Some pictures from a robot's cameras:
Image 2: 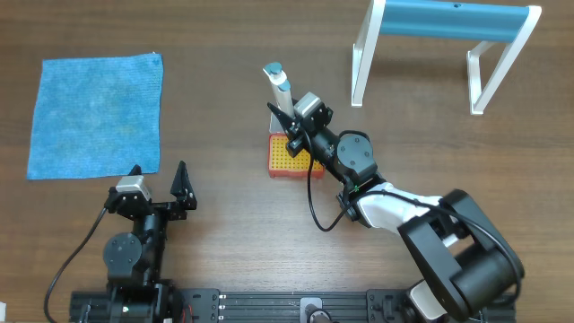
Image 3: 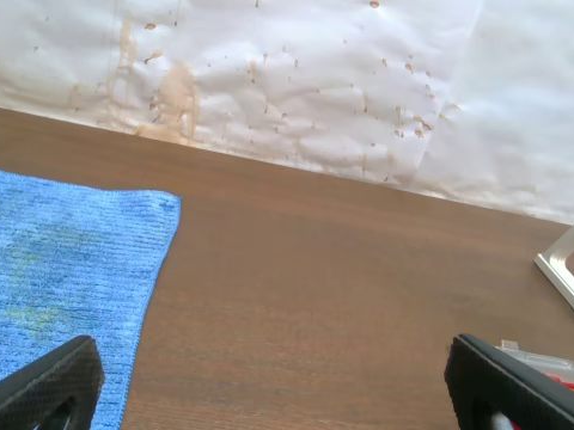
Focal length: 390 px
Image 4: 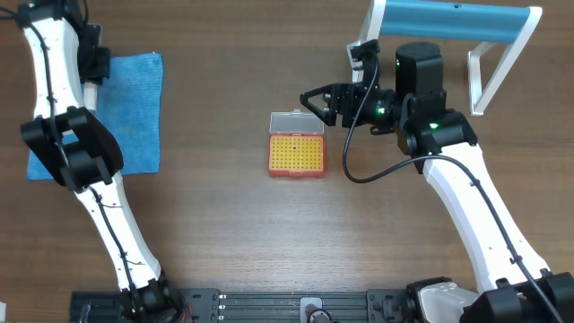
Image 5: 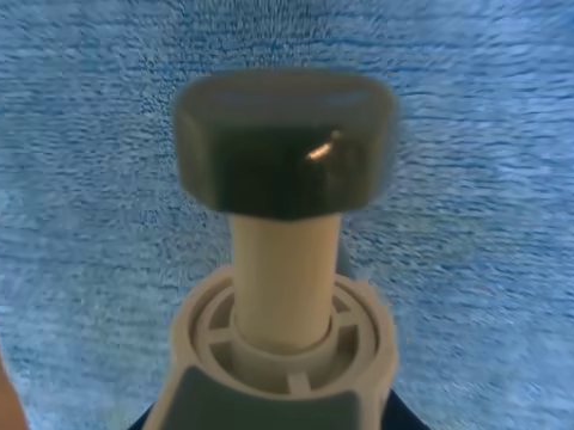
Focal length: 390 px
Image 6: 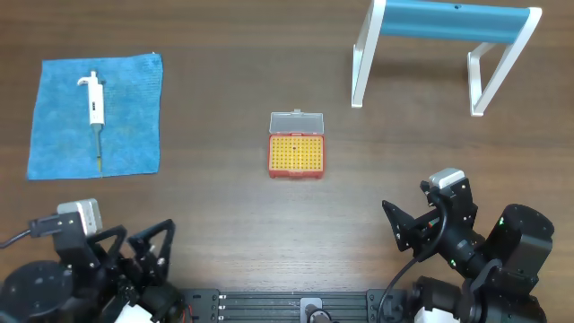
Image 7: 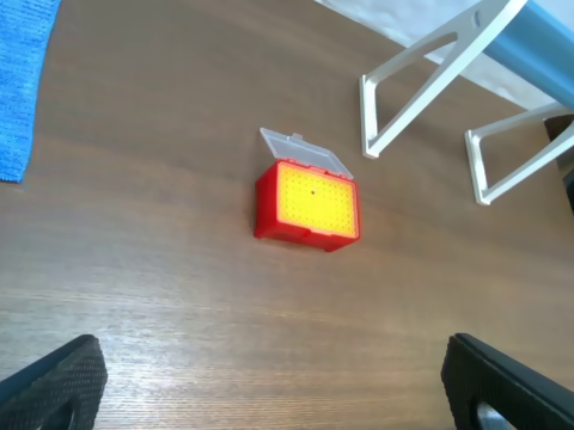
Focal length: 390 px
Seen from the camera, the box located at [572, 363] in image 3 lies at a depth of 38.1cm.
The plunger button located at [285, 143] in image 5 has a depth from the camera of 6.9cm.
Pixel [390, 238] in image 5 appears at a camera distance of 14.8cm.
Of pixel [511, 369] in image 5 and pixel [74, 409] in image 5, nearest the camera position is pixel [511, 369] in image 5.
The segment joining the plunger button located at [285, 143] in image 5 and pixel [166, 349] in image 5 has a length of 15.2cm.
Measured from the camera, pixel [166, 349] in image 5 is 18.5cm away.
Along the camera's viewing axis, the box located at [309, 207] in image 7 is 47.5cm out.
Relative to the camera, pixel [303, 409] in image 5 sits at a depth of 6.5cm.
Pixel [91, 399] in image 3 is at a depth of 9.4cm.
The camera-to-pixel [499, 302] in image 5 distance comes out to 15.0cm.
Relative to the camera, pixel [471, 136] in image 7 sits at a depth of 81.4cm.
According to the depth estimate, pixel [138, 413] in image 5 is 20.4cm from the camera.
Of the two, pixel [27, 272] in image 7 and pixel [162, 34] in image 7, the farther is pixel [162, 34] in image 7.
